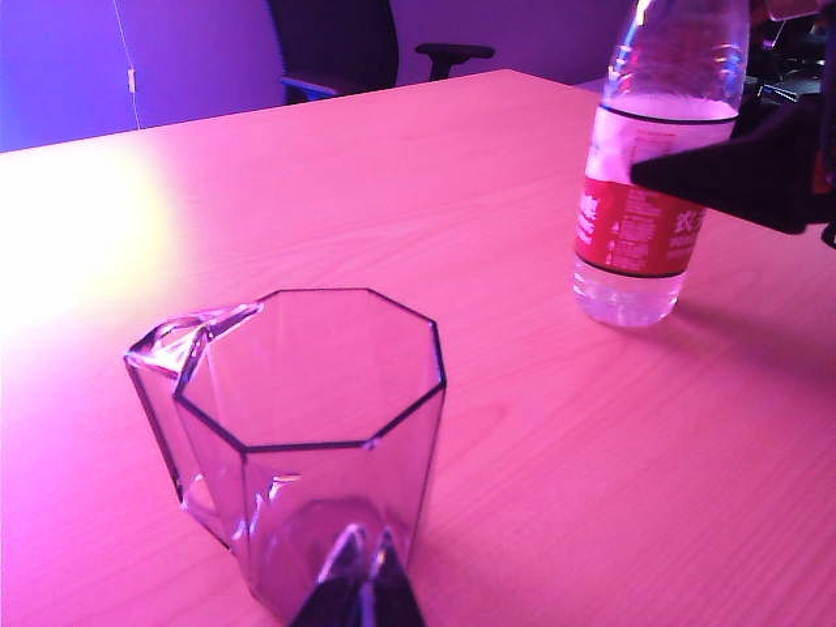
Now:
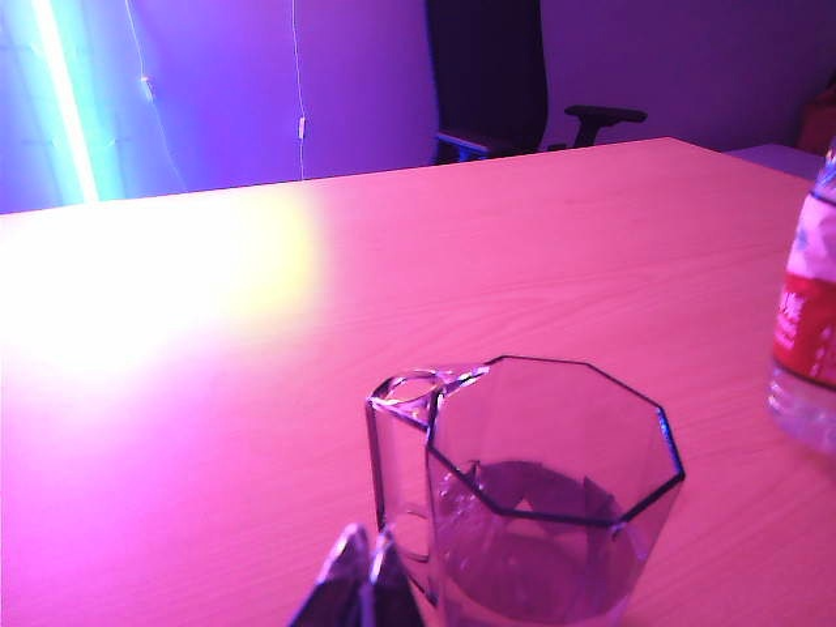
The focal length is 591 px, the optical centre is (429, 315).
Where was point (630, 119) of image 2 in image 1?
[478, 55]
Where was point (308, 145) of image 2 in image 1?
[143, 96]
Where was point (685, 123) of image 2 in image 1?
[533, 58]
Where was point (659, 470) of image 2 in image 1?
[425, 383]
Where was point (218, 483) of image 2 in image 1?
[6, 474]
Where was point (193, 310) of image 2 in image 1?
out of view
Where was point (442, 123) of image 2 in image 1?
[286, 67]
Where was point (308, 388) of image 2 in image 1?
[115, 358]
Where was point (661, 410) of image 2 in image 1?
[434, 324]
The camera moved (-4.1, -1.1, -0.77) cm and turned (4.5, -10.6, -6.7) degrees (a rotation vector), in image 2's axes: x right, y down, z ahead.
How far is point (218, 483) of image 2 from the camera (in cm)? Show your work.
Same point in image 1: (6, 474)
Lens distortion: small
Without the rotation = (6, 474) rotated by (-4.5, 10.6, 6.7) degrees = (131, 464)
Parallax in x = 131 - 218 = -87 px
Pixels from centre = 131 - 429 = -298 px
Depth = (focal length * move right - pixels from centre * move ahead) / parallax = (591 * (-4.1) - (-298) * (-0.77)) / (-87) = (-2423.1 - 229.46) / (-87) = -2652.56 / (-87) = 30.5 cm
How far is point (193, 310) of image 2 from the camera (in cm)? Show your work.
Same point in image 1: out of view, so can't triangulate
Depth by eye ~ 45.6 cm
